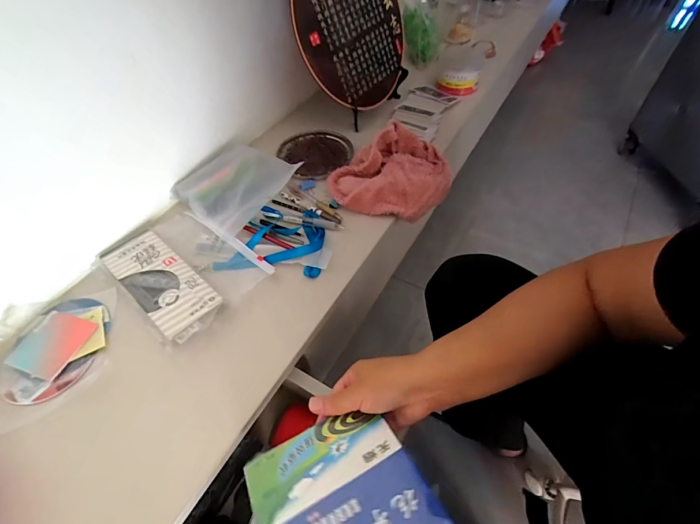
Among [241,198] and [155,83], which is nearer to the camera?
[241,198]

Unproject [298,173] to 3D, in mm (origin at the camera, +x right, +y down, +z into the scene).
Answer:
(-94, -161, 660)

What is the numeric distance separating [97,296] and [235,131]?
474mm

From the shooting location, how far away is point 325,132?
722mm

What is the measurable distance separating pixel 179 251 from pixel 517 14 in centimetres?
91.1

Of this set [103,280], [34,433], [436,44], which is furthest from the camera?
[436,44]

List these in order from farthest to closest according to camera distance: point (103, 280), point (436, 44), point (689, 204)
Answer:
point (689, 204), point (436, 44), point (103, 280)

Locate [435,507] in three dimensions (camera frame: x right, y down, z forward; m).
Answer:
(0.066, 0.190, 0.279)

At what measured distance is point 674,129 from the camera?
1.00 metres

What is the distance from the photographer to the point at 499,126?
148.5 cm

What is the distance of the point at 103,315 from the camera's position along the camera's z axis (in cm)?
49.3

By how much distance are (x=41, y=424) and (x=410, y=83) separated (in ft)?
2.65

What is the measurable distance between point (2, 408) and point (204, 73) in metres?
0.66

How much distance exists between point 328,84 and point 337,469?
602 millimetres

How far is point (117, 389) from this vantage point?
1.447 ft

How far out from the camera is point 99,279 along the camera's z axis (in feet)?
1.72

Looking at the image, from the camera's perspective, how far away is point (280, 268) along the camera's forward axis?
1.707 ft

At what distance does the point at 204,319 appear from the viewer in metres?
0.47

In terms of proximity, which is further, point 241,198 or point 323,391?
point 241,198

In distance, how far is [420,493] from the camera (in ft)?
0.94

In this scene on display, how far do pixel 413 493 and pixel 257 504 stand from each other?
13.4 cm

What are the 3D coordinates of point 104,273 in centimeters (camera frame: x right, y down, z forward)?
(-35.6, 1.6, 52.6)

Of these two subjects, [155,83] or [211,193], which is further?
[155,83]
